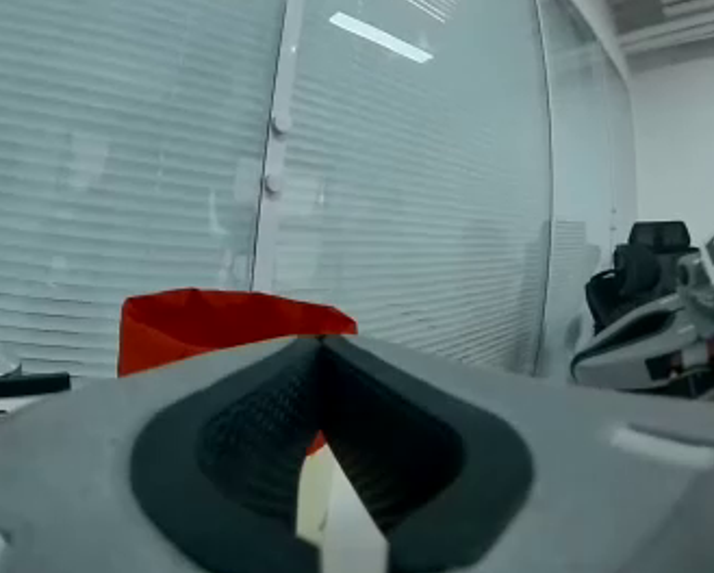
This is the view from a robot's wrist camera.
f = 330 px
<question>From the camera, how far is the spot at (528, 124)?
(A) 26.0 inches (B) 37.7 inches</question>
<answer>B</answer>
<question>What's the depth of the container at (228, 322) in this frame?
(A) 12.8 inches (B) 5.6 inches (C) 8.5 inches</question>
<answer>A</answer>
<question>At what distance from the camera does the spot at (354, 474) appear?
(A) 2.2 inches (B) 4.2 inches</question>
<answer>B</answer>
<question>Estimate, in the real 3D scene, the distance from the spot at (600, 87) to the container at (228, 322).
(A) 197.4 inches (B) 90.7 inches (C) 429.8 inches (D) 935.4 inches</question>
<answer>B</answer>
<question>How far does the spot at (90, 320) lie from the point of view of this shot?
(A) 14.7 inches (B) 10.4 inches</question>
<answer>A</answer>
